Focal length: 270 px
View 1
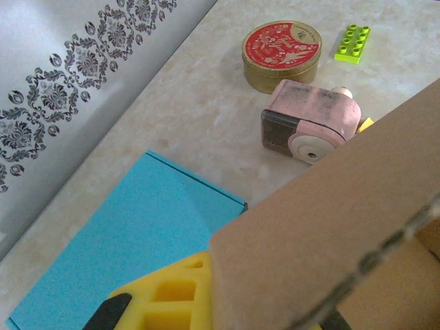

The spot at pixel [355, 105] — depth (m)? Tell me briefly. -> 0.260 meters.
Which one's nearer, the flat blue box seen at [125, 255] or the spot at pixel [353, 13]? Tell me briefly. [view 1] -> It's the flat blue box seen at [125, 255].
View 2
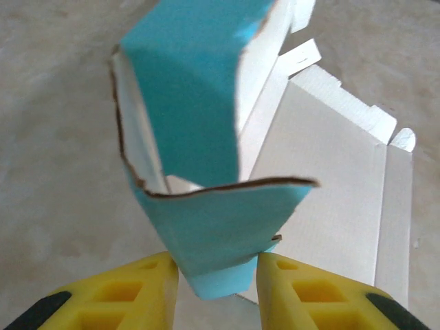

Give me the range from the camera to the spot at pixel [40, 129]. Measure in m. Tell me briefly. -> Its depth is about 0.233 meters.
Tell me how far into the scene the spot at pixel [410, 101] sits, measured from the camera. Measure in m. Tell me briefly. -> 0.332 meters.
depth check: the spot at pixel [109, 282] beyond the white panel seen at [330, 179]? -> no
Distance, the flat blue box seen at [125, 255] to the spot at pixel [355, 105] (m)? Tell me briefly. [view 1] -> The distance is about 0.258 meters.
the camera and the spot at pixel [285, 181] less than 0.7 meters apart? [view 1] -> yes
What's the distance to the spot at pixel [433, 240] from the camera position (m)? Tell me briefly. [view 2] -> 0.239 meters or so.
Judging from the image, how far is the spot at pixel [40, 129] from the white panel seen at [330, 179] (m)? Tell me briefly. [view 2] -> Around 0.266 meters, point to point.
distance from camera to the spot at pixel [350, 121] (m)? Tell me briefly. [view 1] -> Looks like 0.253 meters.
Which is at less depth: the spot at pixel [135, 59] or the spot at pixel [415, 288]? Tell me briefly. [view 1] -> That's the spot at pixel [415, 288].
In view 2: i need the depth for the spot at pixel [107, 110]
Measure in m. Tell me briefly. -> Depth: 0.254 meters.
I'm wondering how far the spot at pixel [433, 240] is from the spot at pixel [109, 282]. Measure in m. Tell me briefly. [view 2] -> About 0.282 meters, straight-line.
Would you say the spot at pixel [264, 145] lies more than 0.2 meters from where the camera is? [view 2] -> yes
